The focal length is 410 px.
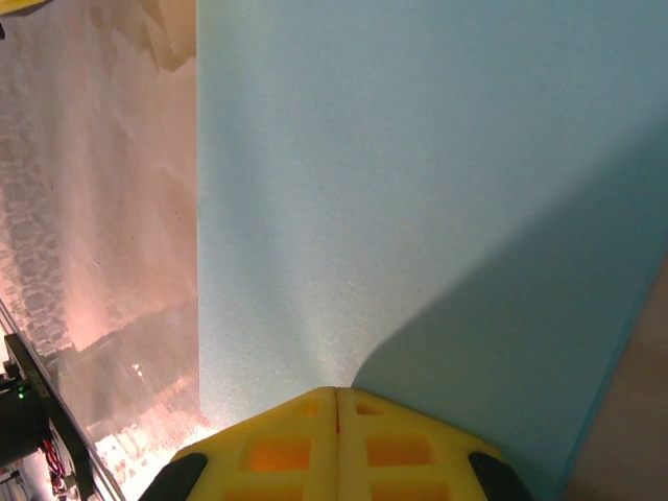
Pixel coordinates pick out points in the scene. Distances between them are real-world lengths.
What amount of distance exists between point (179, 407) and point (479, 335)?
0.137 meters

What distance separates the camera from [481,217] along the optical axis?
0.201ft

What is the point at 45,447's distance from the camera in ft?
1.193

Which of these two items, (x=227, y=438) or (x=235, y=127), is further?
(x=235, y=127)

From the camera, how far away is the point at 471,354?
68mm

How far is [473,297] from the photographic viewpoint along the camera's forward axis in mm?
65

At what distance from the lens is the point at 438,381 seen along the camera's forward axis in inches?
2.90

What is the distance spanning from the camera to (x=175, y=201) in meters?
0.124

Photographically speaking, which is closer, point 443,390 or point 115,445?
point 443,390

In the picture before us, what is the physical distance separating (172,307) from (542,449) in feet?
0.394

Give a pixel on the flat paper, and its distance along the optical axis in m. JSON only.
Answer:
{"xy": [397, 188], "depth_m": 0.070}

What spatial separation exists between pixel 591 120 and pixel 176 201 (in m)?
0.108

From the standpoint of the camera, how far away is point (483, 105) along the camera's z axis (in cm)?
5.7

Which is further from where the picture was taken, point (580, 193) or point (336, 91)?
point (336, 91)

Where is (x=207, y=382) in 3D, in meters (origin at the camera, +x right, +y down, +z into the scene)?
(-0.043, 0.043, 0.139)

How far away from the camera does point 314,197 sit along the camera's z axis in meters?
0.084

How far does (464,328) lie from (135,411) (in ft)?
0.636

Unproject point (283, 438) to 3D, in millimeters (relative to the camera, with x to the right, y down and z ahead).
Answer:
(-9, 32, 71)
